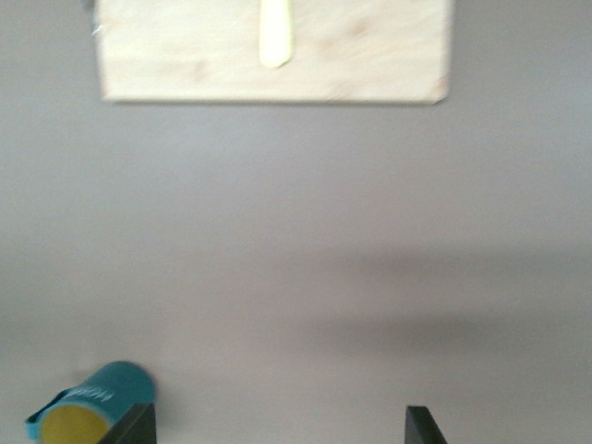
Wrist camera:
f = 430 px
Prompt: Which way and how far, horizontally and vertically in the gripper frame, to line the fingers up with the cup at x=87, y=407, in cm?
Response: left by 21cm, down by 11cm

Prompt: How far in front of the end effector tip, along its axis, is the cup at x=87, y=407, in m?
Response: ~0.23m

